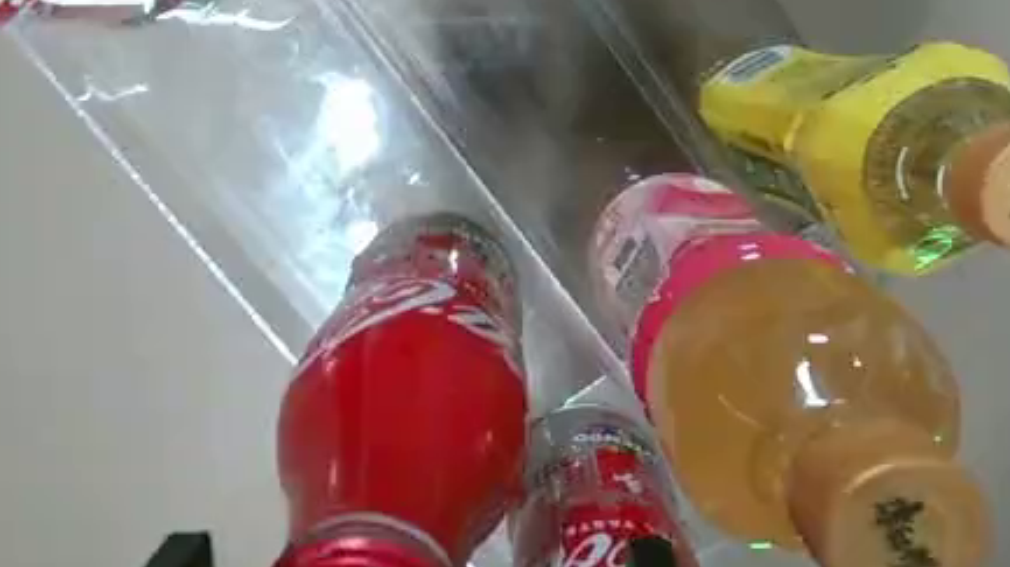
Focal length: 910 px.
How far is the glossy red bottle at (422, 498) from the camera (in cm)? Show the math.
True size ~ 4.0 cm
Endpoints: (282, 476), (503, 512)
Size in the image = sqrt((503 - 282)**2 + (512 - 476)**2) = 224 px
Distance from the camera = focal length * true size / size in the image = 910 * 4.0 / 224 = 16.2 cm
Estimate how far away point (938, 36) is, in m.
0.414
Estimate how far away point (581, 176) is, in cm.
43.1
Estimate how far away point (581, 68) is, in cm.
42.0
